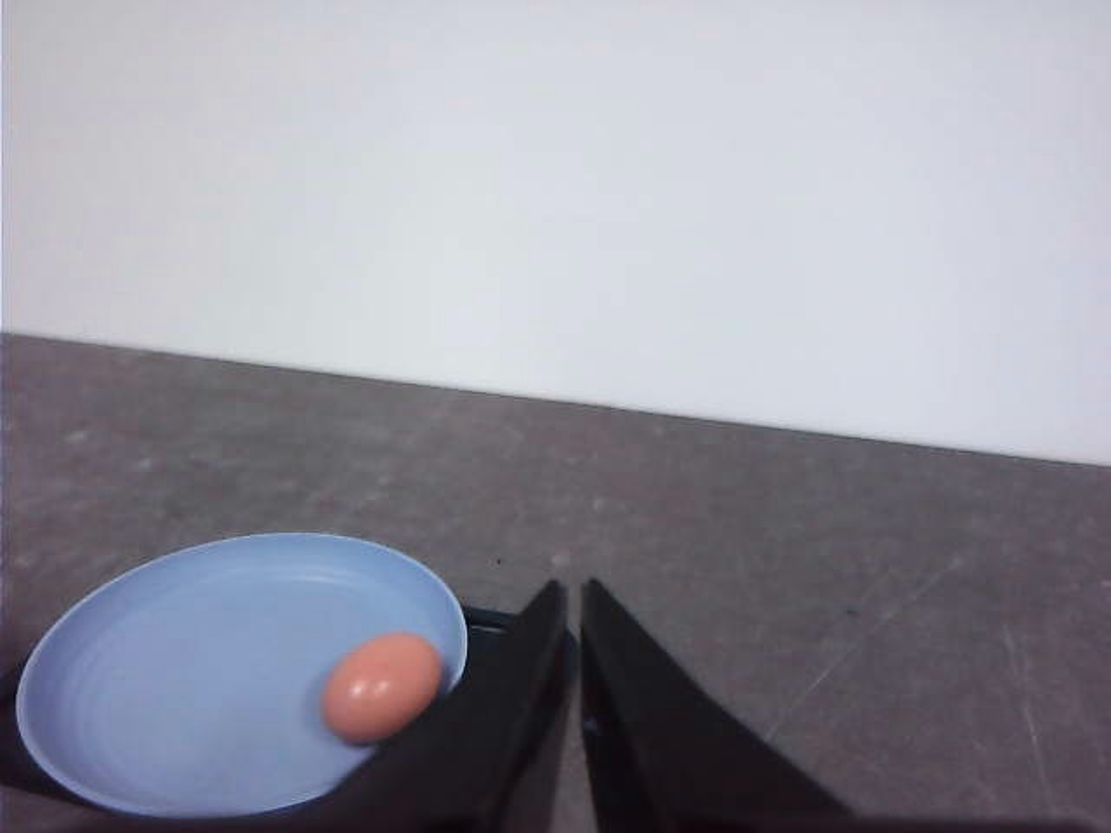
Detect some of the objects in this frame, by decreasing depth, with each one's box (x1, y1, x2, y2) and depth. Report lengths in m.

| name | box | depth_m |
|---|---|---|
| black tray | [0, 606, 516, 805] | 0.448 |
| light blue plate | [17, 533, 467, 817] | 0.383 |
| orange oval object | [321, 632, 443, 744] | 0.349 |

